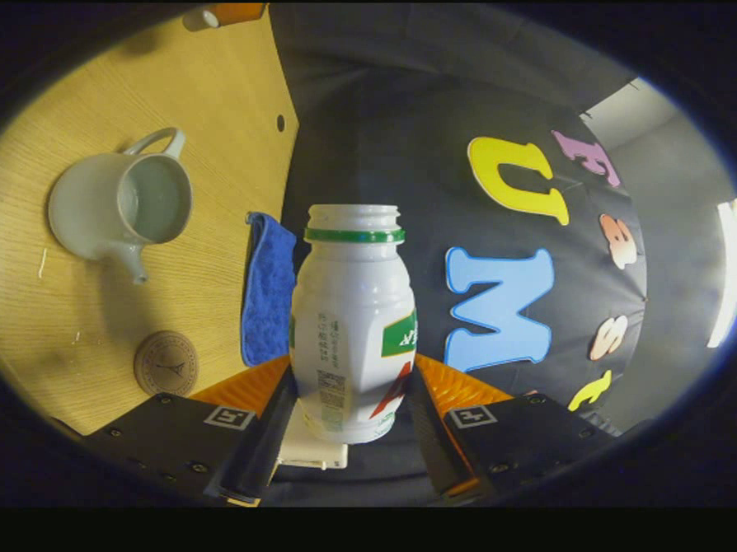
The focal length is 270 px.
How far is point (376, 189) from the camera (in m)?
0.559
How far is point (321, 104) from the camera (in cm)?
55.6
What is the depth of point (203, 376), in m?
0.224
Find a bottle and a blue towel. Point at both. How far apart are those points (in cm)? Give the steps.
Bottle: at (353, 318), depth ~ 9.4 cm
Blue towel: at (269, 258), depth ~ 36.0 cm
Difference across the image ~ 11.4 cm
Depth difference = 36.0 - 9.4 = 26.6 cm
Distance = sqrt(difference across the image**2 + depth difference**2) = sqrt(11.4**2 + 26.6**2) = 28.9 cm
